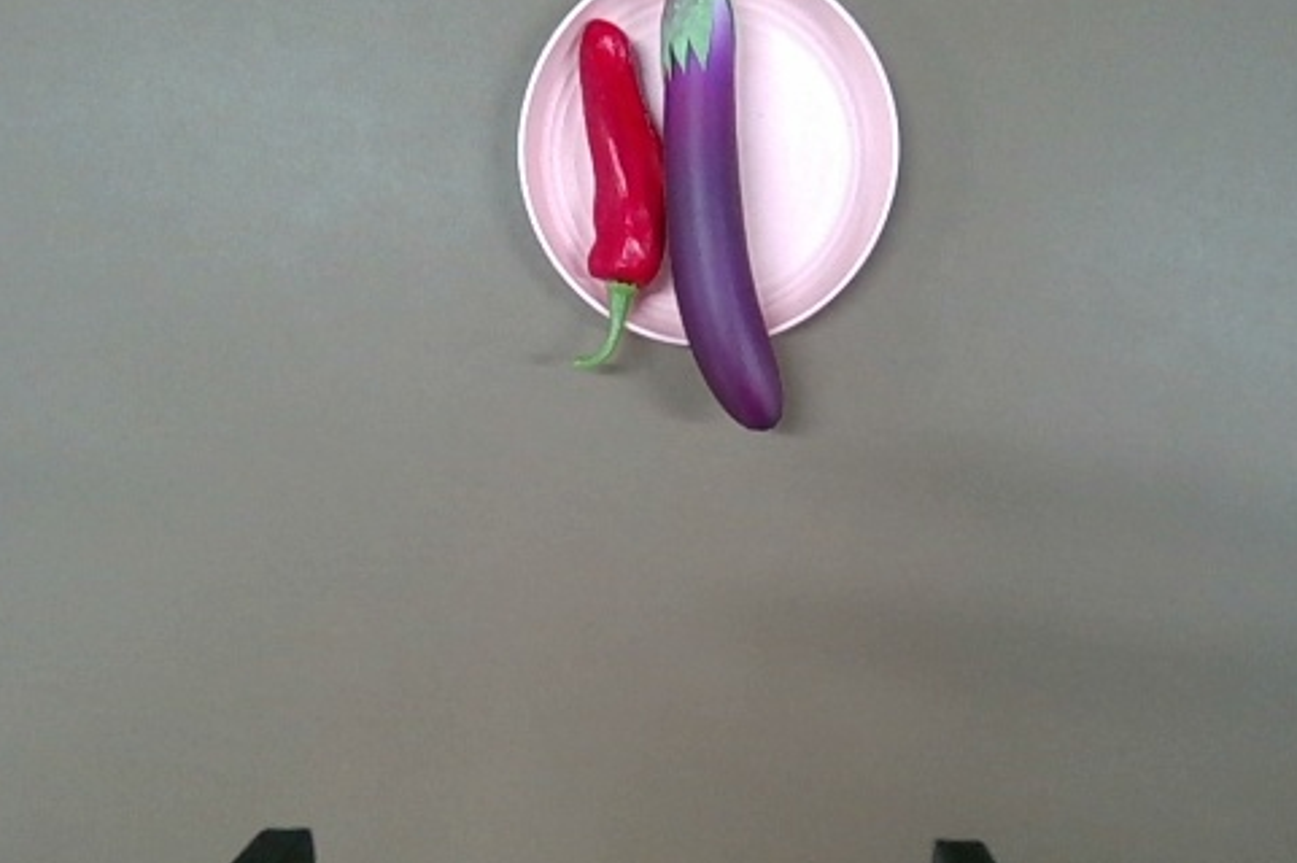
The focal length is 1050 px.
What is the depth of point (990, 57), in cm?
55.9
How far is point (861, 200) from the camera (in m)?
0.561
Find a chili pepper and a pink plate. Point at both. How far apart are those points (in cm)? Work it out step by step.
Chili pepper: at (624, 257), depth ≈ 54.7 cm
Pink plate: at (818, 114), depth ≈ 56.0 cm
Difference in the image plane ≈ 13.1 cm
Depth difference = 56.0 - 54.7 = 1.3 cm
Distance = √(difference in the image plane² + depth difference²) = √(13.1² + 1.3²) = 13.2 cm
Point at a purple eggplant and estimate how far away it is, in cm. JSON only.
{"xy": [702, 171], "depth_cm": 51.4}
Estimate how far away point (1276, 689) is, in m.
0.629
